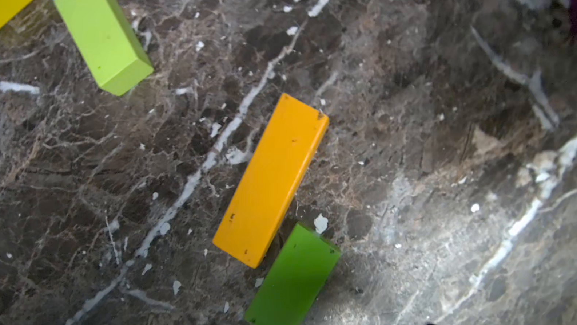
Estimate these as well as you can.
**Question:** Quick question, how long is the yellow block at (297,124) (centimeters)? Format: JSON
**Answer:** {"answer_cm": 8.9}

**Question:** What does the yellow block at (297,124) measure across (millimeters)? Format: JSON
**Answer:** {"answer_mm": 30}

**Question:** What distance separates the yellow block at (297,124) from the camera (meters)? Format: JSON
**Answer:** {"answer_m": 0.136}

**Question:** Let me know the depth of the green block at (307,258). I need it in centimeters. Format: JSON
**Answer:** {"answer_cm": 13.6}

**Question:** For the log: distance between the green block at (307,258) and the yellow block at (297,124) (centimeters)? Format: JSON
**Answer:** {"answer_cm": 6.9}

